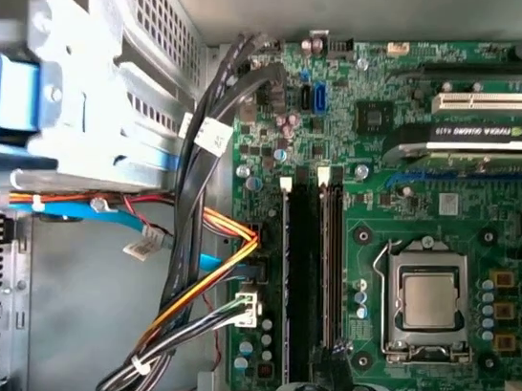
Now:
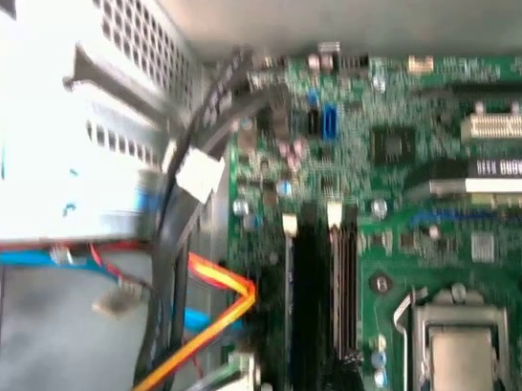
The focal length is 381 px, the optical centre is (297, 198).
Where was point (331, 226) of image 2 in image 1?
[320, 184]
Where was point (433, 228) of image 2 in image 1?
[406, 188]
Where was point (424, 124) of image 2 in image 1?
[401, 100]
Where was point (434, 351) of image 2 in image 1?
[406, 290]
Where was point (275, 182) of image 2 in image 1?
[273, 149]
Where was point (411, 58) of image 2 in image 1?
[390, 43]
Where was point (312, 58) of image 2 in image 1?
[304, 42]
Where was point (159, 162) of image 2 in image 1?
[177, 129]
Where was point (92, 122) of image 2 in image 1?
[132, 94]
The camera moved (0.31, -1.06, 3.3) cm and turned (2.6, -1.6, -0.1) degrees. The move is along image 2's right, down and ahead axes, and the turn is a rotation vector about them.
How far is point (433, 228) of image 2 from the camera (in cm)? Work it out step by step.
Match in image 1: (406, 188)
Lens distortion: small
Without the rotation = (406, 188) rotated by (-2.6, 1.6, 0.1) degrees = (418, 205)
Parallax in y = 205 - 228 = -23 px
Pixels from centre = 205 - 198 = 7 px
Depth = (focal length * move down - pixels from centre * move ahead) / parallax = (381 * (-1.06) - 7 * 3.3) / (-23) = (-403.86 - 23.1) / (-23) = -426.96 / (-23) = 18.6 cm
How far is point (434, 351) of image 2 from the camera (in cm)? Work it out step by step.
Match in image 1: (406, 290)
Lens distortion: small
Without the rotation = (406, 290) rotated by (-2.6, 1.6, 0.1) degrees = (419, 310)
Parallax in y = 310 - 351 = -41 px
Pixels from centre = 310 - 198 = 112 px
Depth = (focal length * move down - pixels from centre * move ahead) / parallax = (381 * (-1.06) - 112 * 3.3) / (-41) = (-403.86 - 369.6) / (-41) = -773.46 / (-41) = 18.9 cm
